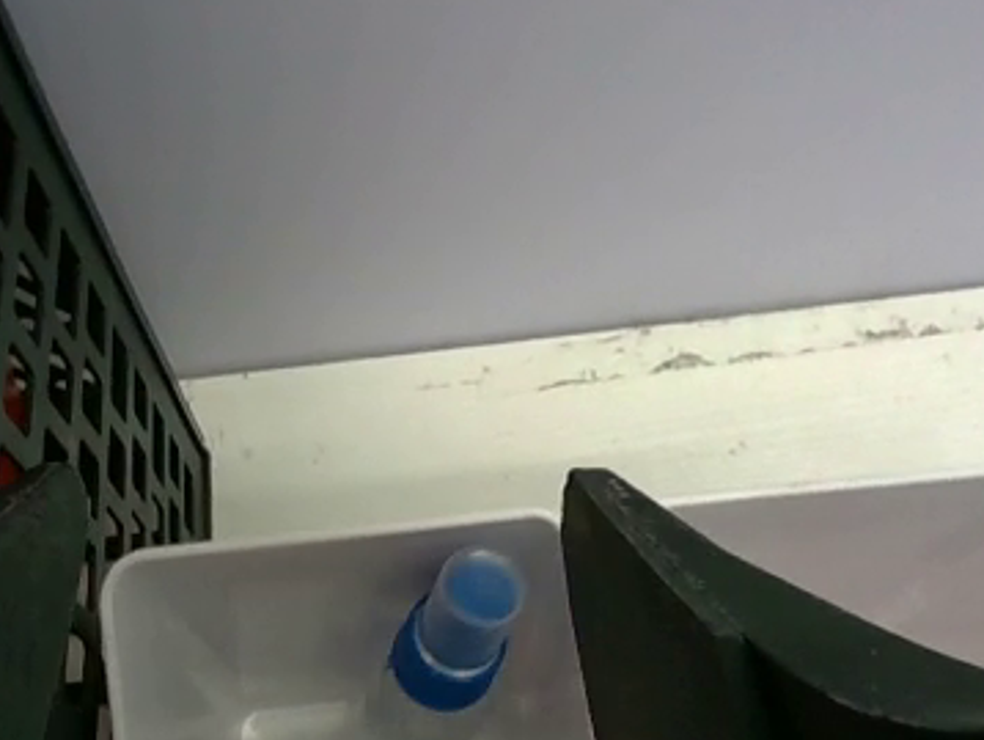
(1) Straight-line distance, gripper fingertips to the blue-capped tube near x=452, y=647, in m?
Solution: 0.087
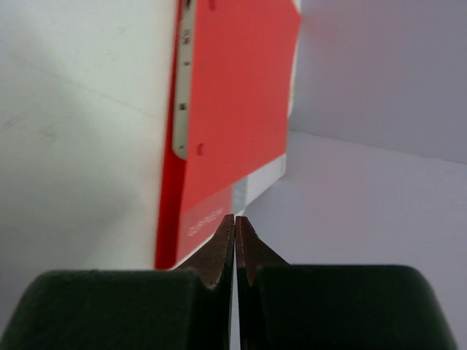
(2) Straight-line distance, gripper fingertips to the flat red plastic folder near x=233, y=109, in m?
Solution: 0.118
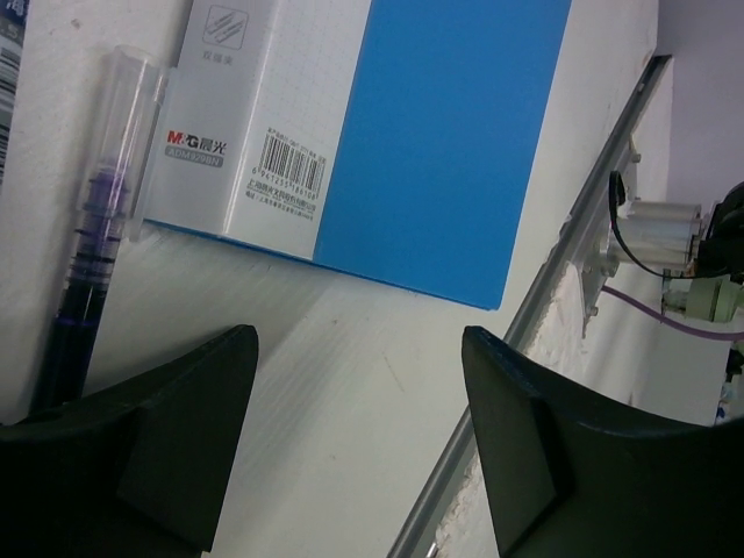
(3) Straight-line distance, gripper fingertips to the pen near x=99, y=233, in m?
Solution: 0.079
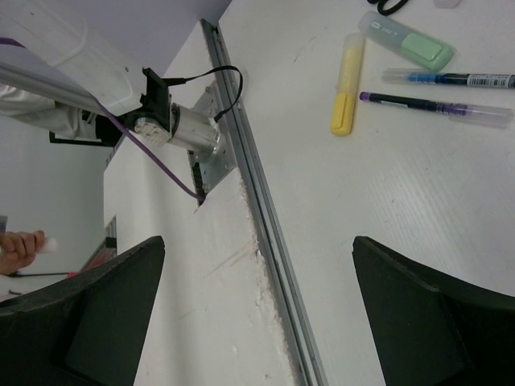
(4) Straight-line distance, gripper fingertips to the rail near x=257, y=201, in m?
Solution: 0.299
